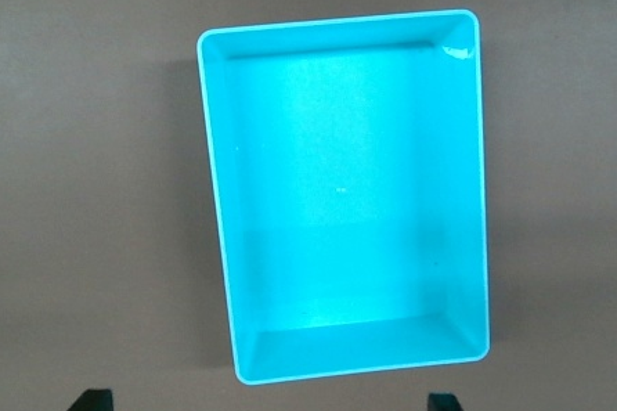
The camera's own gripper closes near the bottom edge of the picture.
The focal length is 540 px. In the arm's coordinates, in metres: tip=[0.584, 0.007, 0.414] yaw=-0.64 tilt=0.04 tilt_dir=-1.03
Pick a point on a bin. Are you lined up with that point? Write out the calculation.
Bin: at (461, 31)
Where the gripper would land: (280, 217)
Error right in the image ≈ 0.160 m
Error up in the image ≈ 0.172 m
Image right, in the arm's axes = (cos(yaw), sin(yaw)) = (cos(-0.64), sin(-0.64)) = (0.802, -0.597)
Image up, in the arm's axes = (-sin(yaw), cos(yaw)) = (0.597, 0.802)
Move = error right × image right + error up × image up = 0.160 × (0.802, -0.597) + 0.172 × (0.597, 0.802) = (0.231, 0.042) m
New position = tip + move = (0.584, 0.007) + (0.231, 0.042) = (0.815, 0.049) m
Length of the move = √(0.231² + 0.042²) = 0.235 m
Lined up (within 0.02 m)? 0.235 ≥ 0.02, so no
